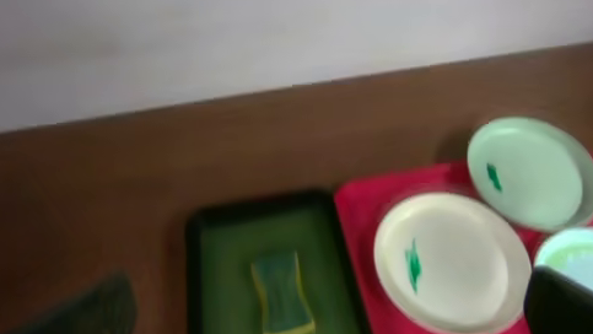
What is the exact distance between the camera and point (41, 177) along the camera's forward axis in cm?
62.5

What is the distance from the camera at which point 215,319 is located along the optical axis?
0.461m

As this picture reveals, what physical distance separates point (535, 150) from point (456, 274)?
9.91 inches

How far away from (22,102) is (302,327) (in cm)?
56.6

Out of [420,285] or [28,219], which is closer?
[420,285]

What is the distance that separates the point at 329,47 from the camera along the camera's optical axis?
2.233 ft

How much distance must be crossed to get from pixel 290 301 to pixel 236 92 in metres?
0.405

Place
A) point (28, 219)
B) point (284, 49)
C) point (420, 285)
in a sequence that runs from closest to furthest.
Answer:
1. point (420, 285)
2. point (28, 219)
3. point (284, 49)

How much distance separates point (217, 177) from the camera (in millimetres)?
602

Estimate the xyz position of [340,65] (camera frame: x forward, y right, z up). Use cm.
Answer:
(71.5, 8.1, 18.4)

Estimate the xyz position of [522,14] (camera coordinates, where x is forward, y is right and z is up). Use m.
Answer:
(0.693, 0.421, 0.285)

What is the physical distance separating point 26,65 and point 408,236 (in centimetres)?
60.3

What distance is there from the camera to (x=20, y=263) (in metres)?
0.532

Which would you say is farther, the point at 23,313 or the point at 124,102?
the point at 124,102

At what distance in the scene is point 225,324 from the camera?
45.7 centimetres

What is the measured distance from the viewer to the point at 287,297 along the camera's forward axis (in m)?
0.447

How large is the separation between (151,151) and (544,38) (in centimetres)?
76.8

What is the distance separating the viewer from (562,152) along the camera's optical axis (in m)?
0.563

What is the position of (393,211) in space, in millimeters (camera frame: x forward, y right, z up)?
(514, 127, -58)

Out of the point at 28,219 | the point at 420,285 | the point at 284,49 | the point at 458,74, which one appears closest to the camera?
the point at 420,285

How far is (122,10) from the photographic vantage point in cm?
57.8

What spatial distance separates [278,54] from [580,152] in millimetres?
497

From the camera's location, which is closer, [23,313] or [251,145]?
[23,313]
